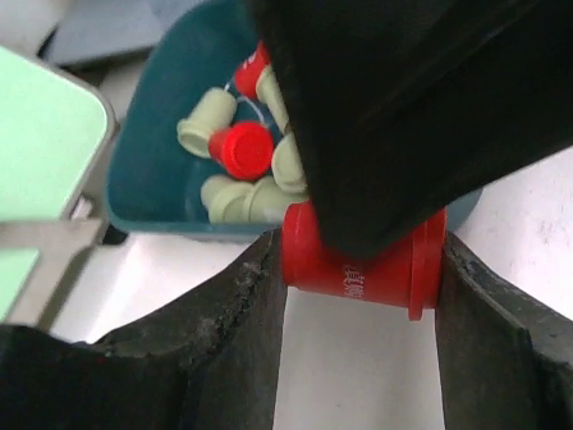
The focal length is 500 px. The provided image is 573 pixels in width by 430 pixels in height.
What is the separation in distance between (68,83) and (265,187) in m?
0.197

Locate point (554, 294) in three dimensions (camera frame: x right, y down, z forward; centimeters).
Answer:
(11.0, 3.3, 19.7)

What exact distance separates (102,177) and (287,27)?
36.7 centimetres

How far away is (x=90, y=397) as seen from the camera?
0.044 meters

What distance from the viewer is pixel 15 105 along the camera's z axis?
1.236 feet

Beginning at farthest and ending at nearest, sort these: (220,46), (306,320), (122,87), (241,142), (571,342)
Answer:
1. (122,87)
2. (220,46)
3. (241,142)
4. (306,320)
5. (571,342)

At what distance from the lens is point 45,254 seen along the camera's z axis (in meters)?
0.388

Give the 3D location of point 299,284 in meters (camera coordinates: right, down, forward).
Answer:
(0.004, 0.019, 0.139)

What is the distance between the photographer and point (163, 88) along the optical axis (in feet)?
1.192

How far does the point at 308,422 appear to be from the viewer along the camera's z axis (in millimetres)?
252

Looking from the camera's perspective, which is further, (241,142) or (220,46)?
(220,46)

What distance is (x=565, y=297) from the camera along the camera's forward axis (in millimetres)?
194

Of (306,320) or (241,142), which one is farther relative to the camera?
(241,142)

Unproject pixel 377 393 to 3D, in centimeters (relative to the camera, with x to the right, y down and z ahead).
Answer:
(4.3, 8.3, 23.3)

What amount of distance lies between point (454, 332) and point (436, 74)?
0.201ft

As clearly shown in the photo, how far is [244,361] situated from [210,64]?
318 mm

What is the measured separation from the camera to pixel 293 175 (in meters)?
0.262

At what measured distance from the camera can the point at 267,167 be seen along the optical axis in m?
0.329

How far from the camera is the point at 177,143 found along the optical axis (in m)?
0.372

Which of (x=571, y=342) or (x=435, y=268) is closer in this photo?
(x=571, y=342)

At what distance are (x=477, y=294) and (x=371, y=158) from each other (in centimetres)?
3.3

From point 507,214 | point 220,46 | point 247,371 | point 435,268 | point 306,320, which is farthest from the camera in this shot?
point 220,46
